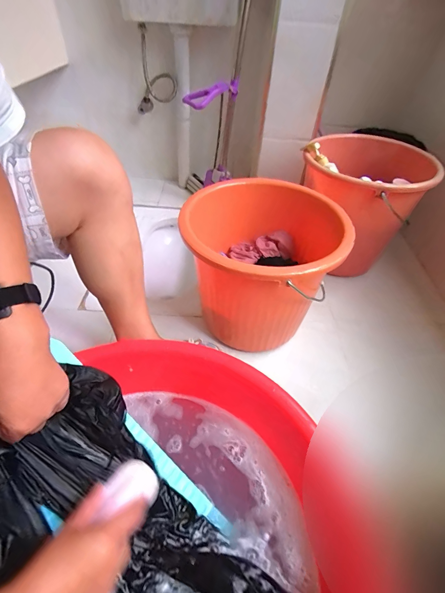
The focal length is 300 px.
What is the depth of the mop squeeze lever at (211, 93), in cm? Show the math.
Edge pixels: (182, 102), (239, 82)
Real span ~ 17.2 cm
Apparent span = sqrt((239 - 182)**2 + (102 - 82)**2) = 60 px
Depth = focal length * real span / apparent span = 300 * 17.2 / 60 = 86.0 cm
